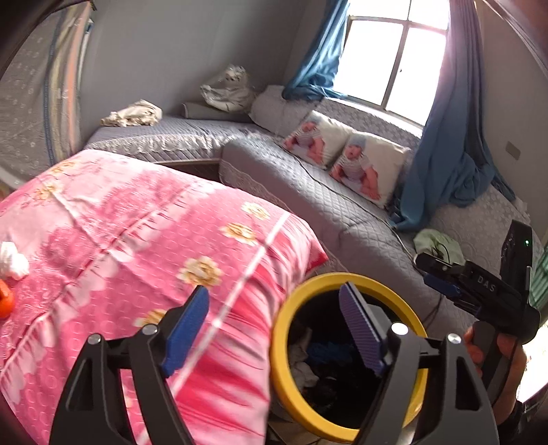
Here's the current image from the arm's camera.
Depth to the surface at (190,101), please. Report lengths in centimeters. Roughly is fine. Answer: 172 cm
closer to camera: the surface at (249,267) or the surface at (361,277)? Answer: the surface at (249,267)
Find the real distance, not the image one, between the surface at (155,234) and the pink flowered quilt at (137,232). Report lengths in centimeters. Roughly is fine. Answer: 3 cm
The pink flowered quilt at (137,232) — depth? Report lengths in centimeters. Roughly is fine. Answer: 25 cm
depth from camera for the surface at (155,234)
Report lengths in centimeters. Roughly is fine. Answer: 26 cm
